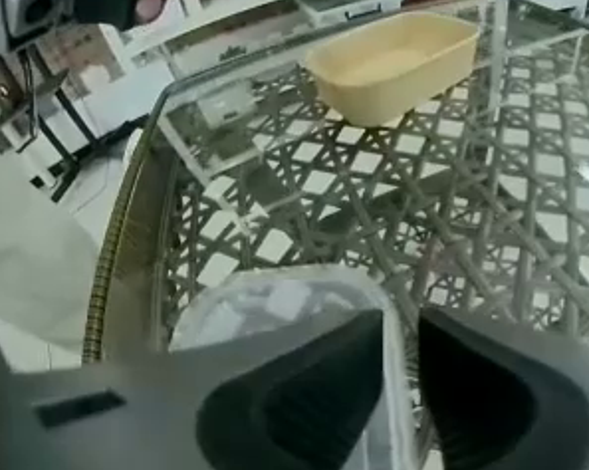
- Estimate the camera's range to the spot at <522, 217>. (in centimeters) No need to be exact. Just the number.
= 15
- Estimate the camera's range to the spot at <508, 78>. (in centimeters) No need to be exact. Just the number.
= 22
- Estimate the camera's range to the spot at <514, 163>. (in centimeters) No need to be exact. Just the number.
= 17
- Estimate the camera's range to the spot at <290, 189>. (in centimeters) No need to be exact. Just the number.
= 24
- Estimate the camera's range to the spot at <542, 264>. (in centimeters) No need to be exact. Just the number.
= 13
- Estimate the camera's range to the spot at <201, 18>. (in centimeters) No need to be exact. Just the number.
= 107
